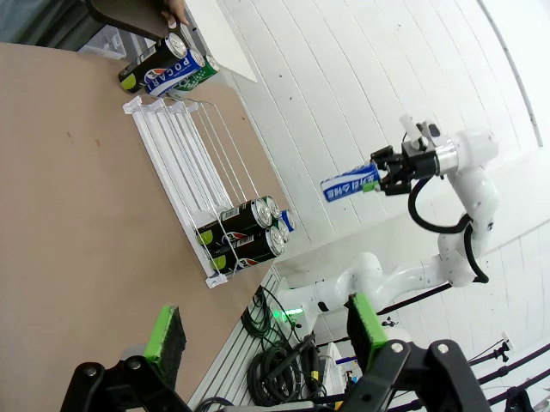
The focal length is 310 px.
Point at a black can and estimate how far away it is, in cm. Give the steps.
Position in the image: (254, 249)
Edges: (211, 267), (281, 238)
Span in pixels = sqrt((281 - 211)**2 + (267 - 238)**2) = 76 px
Real span ~ 14.0 cm
Depth = focal length * real span / span in pixels = 310 * 14.0 / 76 = 57.1 cm
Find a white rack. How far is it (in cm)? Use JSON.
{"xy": [186, 169], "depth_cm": 62.0}
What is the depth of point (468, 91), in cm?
169.0
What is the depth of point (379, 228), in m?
2.122
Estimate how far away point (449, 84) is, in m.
1.713
